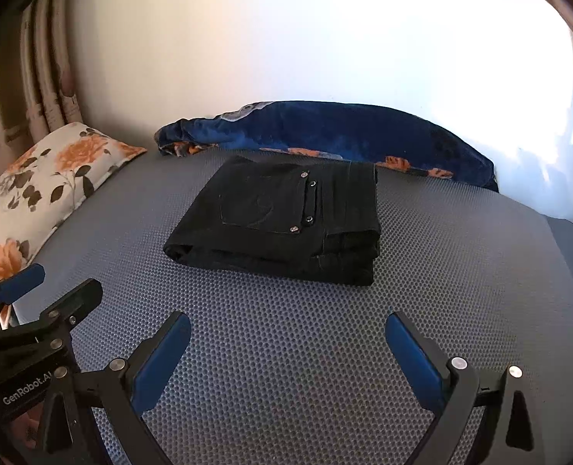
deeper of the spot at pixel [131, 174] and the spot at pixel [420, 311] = spot at pixel [131, 174]
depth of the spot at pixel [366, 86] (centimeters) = 43
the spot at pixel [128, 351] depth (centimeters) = 19
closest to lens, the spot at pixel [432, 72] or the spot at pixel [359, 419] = spot at pixel [359, 419]
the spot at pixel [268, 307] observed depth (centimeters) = 24
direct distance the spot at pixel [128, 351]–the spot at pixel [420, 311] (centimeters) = 33
